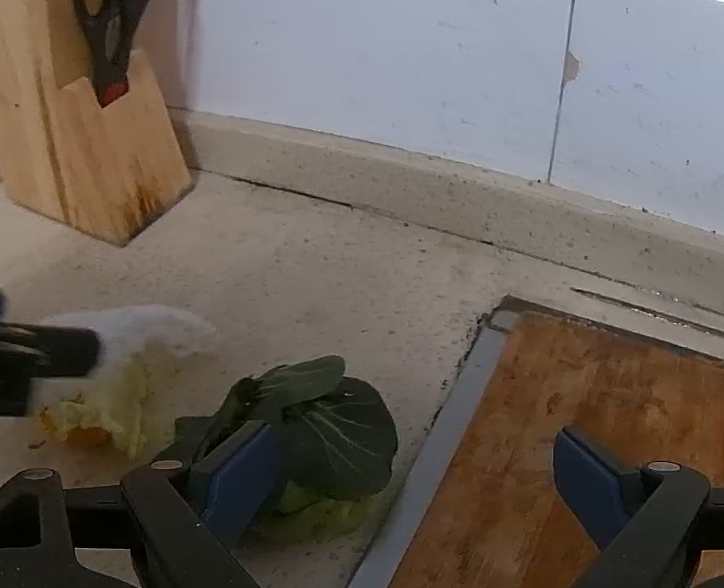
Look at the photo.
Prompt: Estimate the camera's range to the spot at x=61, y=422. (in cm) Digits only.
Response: 23.2

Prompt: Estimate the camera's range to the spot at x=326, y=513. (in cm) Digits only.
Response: 20.3

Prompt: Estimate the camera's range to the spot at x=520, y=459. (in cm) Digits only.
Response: 20.9

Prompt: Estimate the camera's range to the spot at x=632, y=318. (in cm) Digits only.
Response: 29.0

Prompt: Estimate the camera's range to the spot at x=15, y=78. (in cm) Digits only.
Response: 31.2

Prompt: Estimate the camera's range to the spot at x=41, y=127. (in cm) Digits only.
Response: 32.9

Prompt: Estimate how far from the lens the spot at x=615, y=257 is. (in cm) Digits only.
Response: 30.3

